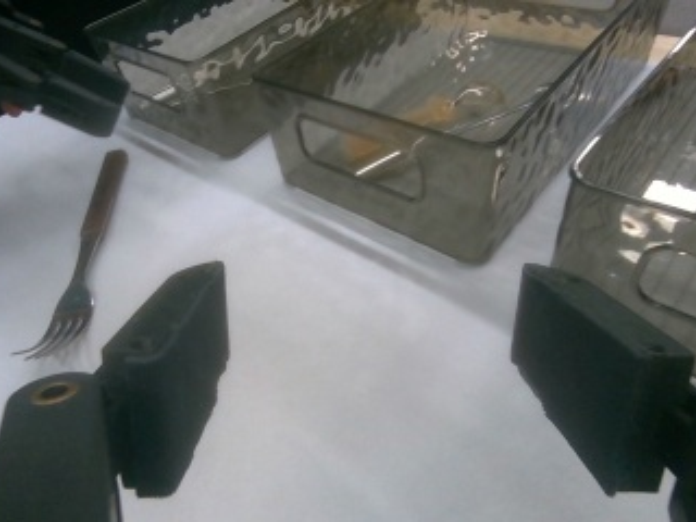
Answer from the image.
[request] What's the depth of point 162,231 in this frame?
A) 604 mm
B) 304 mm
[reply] B)
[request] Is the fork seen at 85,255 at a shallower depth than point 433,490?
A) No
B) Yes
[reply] A)
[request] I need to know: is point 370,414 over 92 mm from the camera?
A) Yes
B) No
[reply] A)
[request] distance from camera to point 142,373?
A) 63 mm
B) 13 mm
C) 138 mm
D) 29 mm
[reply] A)
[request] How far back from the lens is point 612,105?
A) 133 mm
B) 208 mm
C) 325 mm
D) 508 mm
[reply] C)
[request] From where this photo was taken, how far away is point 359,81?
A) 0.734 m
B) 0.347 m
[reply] B)
